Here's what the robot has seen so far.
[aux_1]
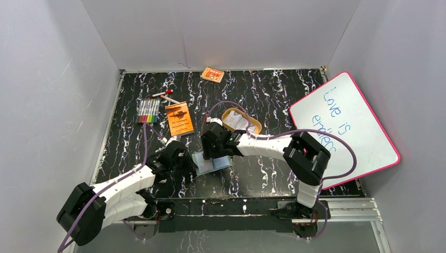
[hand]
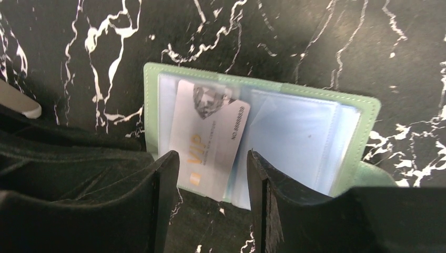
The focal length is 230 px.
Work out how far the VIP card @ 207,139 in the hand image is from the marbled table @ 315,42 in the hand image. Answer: 9.5 cm
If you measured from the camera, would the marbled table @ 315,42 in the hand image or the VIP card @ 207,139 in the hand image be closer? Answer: the marbled table
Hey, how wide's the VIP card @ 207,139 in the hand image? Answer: 5.4 cm
